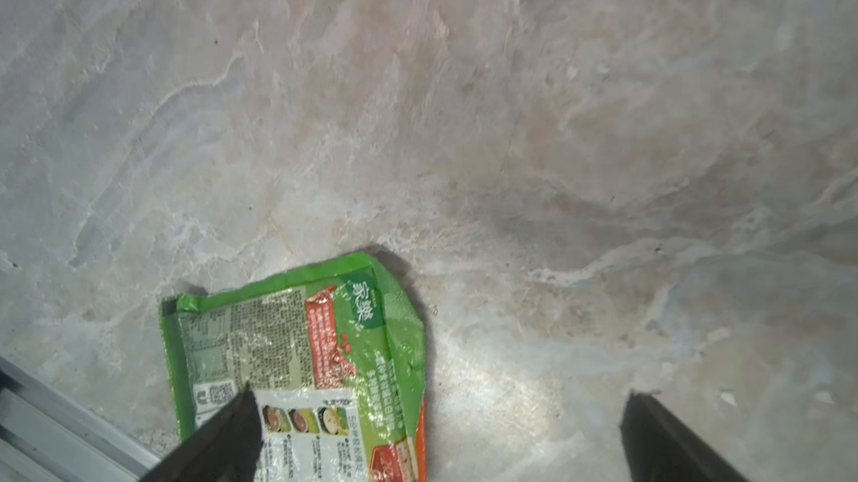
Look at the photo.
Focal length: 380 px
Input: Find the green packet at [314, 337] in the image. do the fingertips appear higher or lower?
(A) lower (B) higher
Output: A
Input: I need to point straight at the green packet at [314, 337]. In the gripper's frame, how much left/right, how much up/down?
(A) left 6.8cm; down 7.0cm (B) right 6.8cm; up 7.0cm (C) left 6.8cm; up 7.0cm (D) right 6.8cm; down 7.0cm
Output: A
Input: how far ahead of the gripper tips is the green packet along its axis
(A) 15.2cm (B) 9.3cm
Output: B
